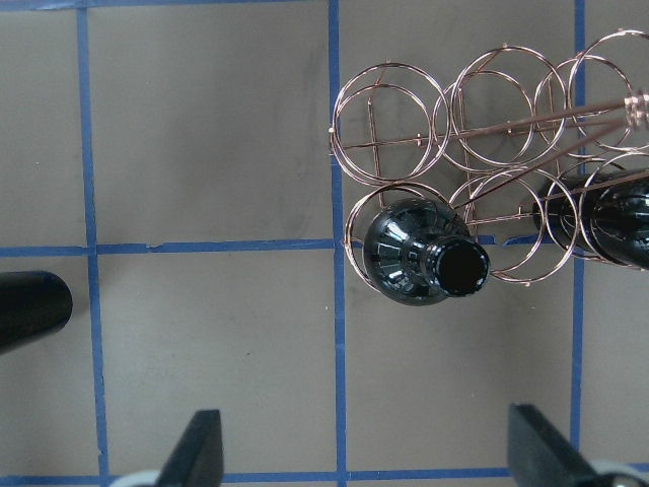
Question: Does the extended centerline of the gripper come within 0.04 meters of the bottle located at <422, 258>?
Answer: No.

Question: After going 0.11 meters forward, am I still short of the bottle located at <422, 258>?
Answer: No.

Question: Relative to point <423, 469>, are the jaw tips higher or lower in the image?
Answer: Higher.

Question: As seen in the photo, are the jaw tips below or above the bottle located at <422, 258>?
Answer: Below.

